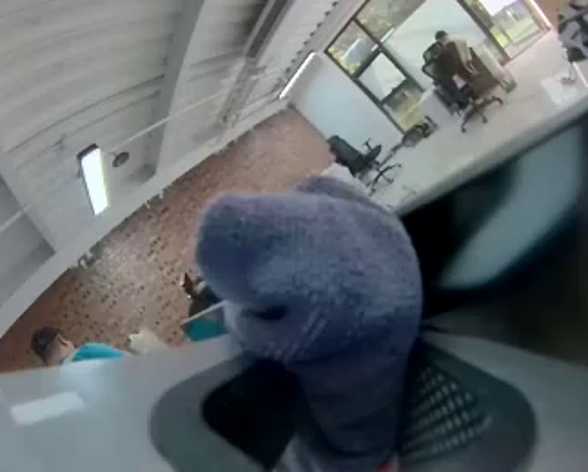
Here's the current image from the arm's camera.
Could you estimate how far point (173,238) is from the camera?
Point (173,238) appears at a camera distance of 3.6 meters.
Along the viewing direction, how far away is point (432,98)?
The distance from the camera to point (432,98) comes out to 3.4 meters.
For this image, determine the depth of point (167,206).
The camera depth at point (167,206) is 3.7 meters.
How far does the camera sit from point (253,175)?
Measured from the camera, point (253,175) is 4.4 meters away.
